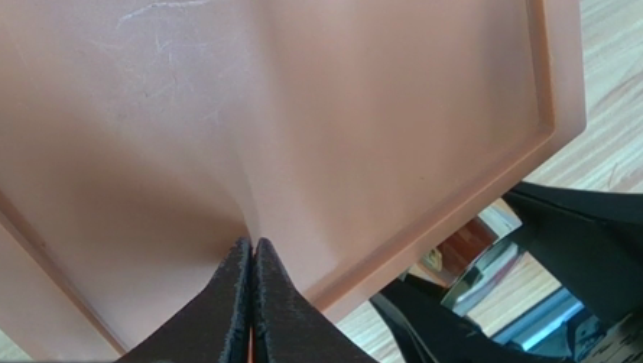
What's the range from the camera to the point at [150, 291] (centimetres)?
13.5 cm

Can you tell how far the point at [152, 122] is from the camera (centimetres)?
11.9 cm

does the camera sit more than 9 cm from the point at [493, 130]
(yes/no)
yes

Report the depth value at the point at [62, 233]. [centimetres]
11.7 cm

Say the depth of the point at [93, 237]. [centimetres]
12.1 cm

